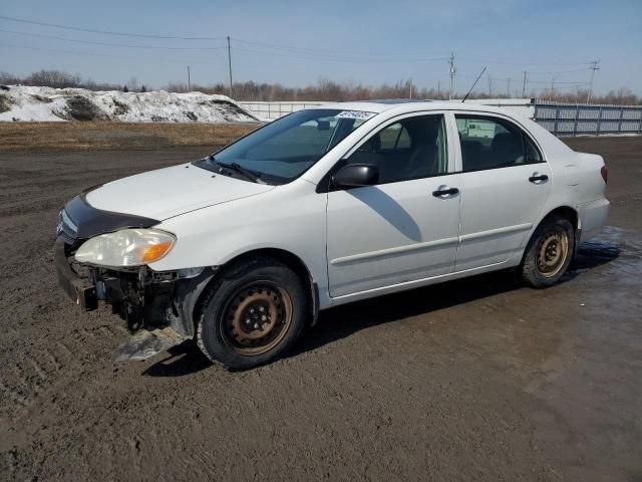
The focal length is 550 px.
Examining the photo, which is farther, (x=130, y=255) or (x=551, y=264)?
(x=551, y=264)

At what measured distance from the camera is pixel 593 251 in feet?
22.5

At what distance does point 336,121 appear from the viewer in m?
4.36

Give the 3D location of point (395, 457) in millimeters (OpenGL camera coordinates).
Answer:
(385, -1115, -2840)

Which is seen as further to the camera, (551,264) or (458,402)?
(551,264)

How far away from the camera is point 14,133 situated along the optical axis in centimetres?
2077

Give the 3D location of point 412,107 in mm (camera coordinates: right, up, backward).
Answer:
(740, 1072, -4441)

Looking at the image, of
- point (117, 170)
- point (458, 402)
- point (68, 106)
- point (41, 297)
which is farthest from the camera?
point (68, 106)

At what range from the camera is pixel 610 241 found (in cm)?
737

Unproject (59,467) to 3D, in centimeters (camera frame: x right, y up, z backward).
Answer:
(-128, -111, -270)

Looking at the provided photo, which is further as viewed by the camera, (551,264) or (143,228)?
(551,264)

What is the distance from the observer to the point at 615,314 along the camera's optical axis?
4789 millimetres

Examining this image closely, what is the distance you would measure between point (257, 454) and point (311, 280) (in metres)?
1.31

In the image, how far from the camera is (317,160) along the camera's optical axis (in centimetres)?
392

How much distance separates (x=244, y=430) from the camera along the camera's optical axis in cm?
305

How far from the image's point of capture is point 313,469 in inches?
108

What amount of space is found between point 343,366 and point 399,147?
175 centimetres

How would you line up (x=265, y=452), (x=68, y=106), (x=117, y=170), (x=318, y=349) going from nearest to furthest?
1. (x=265, y=452)
2. (x=318, y=349)
3. (x=117, y=170)
4. (x=68, y=106)

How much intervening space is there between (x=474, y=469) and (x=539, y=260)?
2989 millimetres

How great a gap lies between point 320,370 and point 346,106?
2226 mm

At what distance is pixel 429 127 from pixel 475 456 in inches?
103

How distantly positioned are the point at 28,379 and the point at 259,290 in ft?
5.06

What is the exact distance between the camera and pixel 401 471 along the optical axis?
274cm
